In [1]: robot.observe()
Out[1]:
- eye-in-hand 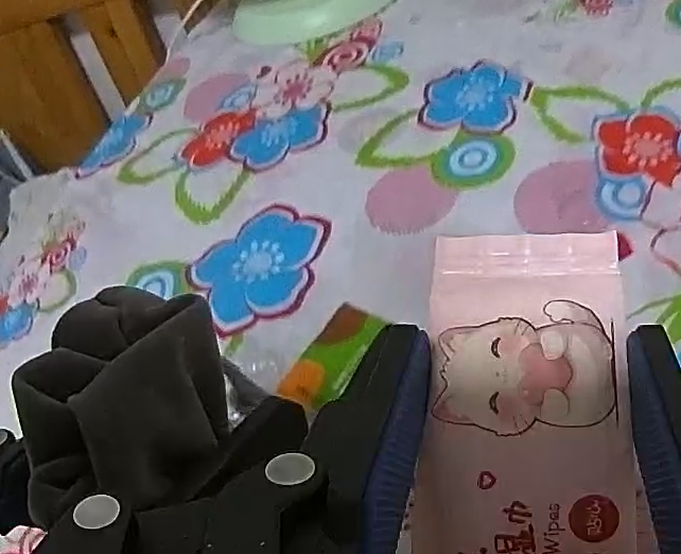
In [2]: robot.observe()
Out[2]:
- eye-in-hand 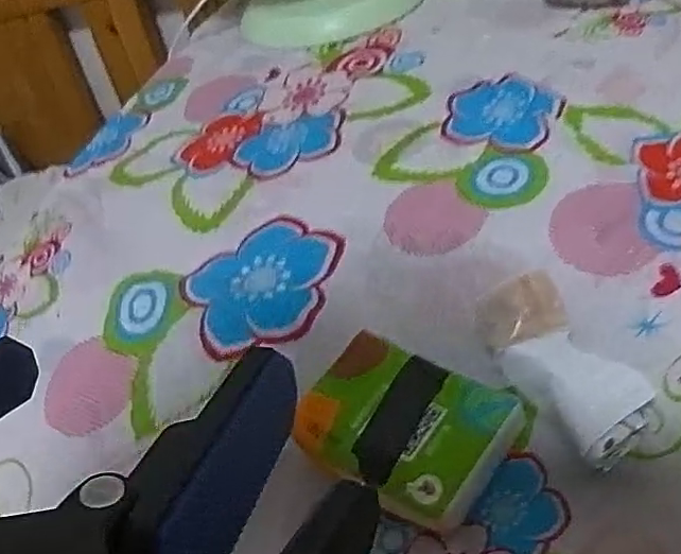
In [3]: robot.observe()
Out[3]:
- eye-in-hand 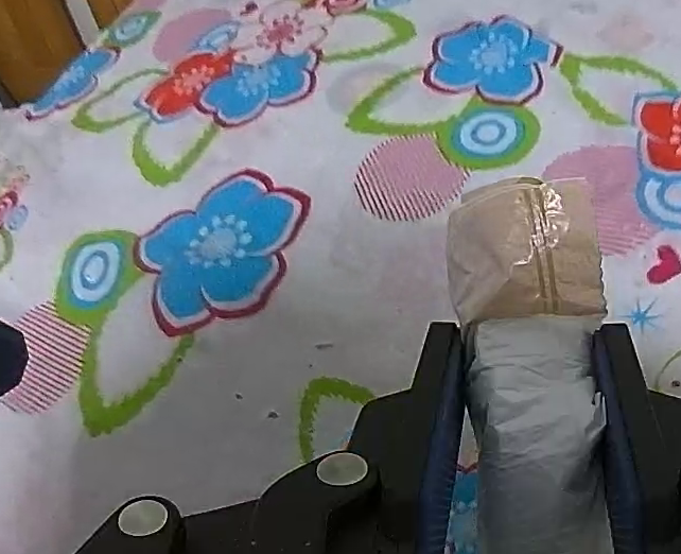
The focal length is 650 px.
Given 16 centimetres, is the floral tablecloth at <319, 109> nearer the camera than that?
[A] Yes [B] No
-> B
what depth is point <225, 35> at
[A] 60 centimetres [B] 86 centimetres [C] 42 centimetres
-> C
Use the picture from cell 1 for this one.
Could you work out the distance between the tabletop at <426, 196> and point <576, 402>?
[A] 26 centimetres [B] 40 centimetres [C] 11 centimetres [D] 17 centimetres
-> A
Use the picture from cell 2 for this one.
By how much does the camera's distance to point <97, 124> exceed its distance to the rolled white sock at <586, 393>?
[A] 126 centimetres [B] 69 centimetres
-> B
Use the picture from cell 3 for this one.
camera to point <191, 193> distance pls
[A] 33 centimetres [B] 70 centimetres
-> A
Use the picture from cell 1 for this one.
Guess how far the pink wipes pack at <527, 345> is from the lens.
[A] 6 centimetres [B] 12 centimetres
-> B
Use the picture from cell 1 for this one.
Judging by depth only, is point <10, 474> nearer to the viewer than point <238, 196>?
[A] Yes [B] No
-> A
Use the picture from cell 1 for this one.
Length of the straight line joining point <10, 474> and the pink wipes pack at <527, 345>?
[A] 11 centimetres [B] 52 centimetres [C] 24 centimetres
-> A
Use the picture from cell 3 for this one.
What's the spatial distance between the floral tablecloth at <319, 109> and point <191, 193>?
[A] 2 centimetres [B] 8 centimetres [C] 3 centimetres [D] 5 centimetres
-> B
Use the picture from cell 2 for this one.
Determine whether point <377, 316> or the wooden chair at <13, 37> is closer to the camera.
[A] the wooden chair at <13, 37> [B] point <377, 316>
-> B
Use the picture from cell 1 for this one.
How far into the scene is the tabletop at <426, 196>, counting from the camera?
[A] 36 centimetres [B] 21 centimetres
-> A
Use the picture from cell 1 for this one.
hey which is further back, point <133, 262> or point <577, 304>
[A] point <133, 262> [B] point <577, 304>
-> A
